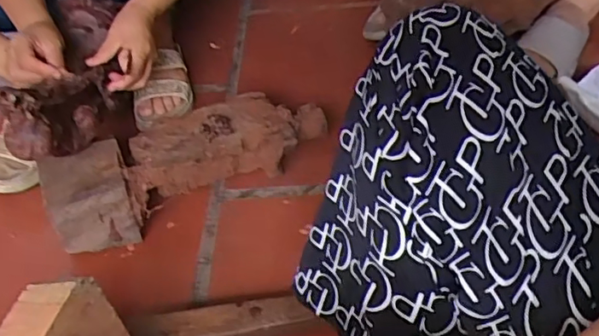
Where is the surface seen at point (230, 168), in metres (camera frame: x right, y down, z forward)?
(-0.090, 0.001, 0.783)

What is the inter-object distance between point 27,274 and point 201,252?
0.725 ft

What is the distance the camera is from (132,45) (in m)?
0.822

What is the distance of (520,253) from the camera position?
1.214 ft

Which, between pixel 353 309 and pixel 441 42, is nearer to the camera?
pixel 441 42

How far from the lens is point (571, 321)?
35.1 cm

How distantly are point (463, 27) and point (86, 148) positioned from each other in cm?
51.5

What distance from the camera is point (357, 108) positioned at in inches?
19.62

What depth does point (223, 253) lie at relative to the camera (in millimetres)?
760

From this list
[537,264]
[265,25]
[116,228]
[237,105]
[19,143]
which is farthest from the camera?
[265,25]

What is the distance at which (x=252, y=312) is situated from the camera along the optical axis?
64.1cm

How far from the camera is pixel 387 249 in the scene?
0.431 meters

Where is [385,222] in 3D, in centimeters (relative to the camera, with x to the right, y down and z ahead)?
(6.2, 3.9, 42.9)

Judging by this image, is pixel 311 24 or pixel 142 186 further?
pixel 311 24

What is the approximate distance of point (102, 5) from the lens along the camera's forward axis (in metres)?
0.929

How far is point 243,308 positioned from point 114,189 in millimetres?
215

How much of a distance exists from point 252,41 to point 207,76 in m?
0.127

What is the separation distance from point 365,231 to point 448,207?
2.90 inches

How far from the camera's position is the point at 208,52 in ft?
3.492

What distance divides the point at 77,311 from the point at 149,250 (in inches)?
12.36

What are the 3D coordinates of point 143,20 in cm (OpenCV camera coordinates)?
(-21.8, -20.6, 83.5)

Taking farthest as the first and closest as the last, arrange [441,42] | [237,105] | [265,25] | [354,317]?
[265,25], [237,105], [354,317], [441,42]

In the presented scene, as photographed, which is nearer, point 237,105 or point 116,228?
point 116,228
